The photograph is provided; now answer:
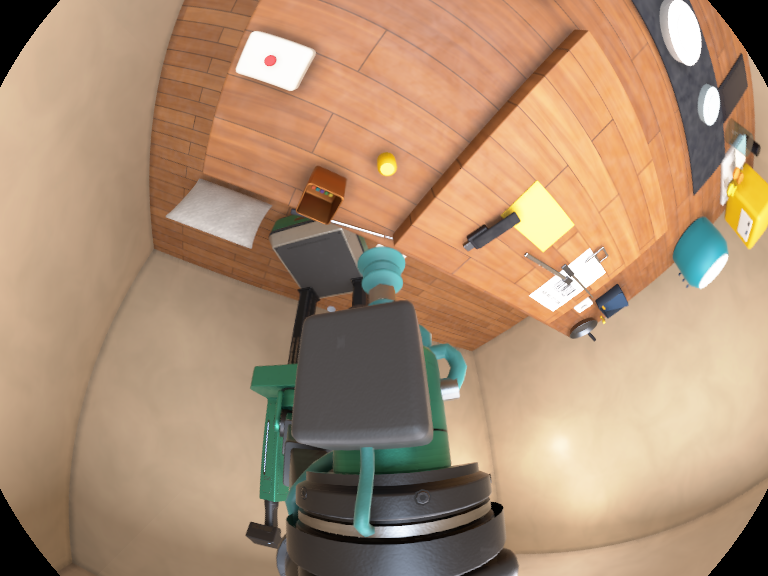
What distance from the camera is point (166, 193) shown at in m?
1.17

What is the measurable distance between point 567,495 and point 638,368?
1.19m

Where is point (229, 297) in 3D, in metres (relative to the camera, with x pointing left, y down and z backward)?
(1.153, 0.071, -1.715)

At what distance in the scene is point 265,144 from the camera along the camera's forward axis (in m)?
0.46

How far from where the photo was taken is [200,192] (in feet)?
3.48

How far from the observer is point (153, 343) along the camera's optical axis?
1192 millimetres

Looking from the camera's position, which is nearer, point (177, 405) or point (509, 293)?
point (509, 293)

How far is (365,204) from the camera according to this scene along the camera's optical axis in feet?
1.99

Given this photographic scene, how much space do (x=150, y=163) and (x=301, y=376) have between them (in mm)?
1839

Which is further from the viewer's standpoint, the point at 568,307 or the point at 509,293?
the point at 568,307

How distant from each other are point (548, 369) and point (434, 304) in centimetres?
127.2

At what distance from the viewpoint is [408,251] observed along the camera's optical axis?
662 mm

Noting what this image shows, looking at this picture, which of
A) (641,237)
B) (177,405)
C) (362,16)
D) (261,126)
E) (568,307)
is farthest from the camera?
(177,405)

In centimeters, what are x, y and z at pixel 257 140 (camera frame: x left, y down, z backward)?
(27.1, -31.6, -45.3)

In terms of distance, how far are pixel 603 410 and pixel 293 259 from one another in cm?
251.7

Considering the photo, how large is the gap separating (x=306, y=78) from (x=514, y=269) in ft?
2.41

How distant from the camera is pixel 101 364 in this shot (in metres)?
0.87

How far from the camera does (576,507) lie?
3.805 ft

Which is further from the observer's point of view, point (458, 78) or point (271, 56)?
point (458, 78)

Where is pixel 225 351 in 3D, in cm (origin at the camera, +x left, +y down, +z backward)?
(105.7, 42.3, -148.6)

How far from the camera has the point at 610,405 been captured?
4.465 feet

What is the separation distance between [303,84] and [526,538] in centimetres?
319.0

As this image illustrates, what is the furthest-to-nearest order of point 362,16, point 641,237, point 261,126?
point 641,237 > point 261,126 > point 362,16
